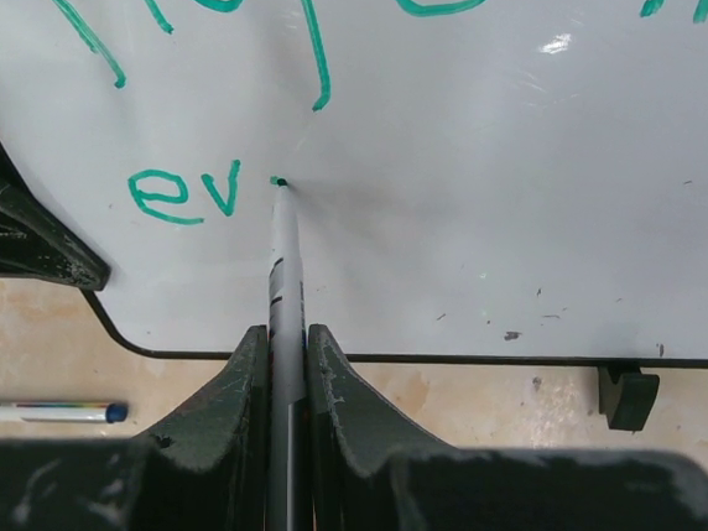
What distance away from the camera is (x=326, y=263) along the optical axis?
0.680 feet

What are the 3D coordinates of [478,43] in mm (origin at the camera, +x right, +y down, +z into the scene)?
(33, -59, 144)

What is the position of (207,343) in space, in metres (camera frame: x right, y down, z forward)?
(-0.070, 0.037, 0.248)

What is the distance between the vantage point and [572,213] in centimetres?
18.3

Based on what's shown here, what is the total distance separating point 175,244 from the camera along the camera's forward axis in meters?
0.205

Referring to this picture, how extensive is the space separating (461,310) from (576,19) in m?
0.116

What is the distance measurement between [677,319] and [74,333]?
29.0 centimetres

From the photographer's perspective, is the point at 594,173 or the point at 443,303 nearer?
the point at 594,173

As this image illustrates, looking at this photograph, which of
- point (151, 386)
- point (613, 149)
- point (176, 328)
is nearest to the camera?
point (613, 149)

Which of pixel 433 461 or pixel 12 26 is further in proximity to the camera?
pixel 12 26

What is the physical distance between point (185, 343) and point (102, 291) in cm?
4.6

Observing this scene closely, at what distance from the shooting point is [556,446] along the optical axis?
25.1 cm

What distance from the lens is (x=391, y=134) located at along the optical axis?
0.543ft

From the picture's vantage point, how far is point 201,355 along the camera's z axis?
25.5cm

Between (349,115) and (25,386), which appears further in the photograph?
(25,386)

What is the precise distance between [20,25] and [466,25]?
126 millimetres

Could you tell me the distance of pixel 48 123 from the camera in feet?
0.553

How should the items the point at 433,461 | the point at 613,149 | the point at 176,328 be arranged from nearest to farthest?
the point at 433,461
the point at 613,149
the point at 176,328

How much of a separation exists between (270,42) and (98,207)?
0.095 m

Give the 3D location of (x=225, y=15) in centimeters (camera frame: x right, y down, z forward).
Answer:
(-3.5, -6.8, 14.2)

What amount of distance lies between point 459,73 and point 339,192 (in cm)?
5.5

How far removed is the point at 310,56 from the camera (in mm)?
149

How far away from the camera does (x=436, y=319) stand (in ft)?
0.742
